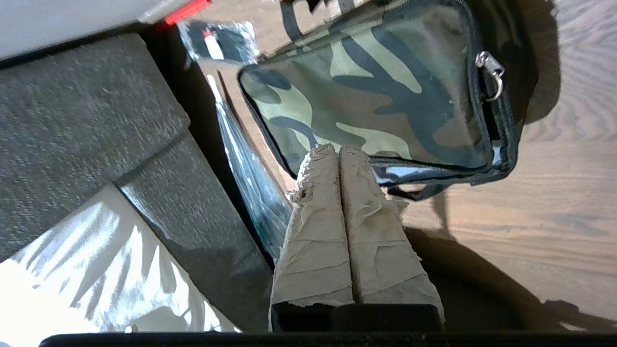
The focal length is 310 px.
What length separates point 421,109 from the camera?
0.324 metres

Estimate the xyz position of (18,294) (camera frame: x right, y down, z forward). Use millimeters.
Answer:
(-534, 217, 560)

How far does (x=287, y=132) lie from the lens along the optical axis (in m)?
0.467

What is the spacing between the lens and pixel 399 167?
435 mm

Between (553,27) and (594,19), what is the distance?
35 mm

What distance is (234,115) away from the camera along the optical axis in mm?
796

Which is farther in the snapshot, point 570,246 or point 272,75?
point 570,246

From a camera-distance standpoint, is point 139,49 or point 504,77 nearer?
point 504,77

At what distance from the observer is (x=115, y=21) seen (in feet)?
1.981

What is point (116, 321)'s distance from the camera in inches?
26.81

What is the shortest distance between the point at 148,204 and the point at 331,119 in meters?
0.521

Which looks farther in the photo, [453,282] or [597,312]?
[453,282]

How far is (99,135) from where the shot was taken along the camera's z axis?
611 mm

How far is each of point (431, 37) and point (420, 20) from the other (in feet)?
0.059

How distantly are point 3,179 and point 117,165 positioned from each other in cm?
17.2

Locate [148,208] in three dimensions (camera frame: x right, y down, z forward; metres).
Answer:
(-0.376, 0.077, 0.714)

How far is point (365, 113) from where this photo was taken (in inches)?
14.72
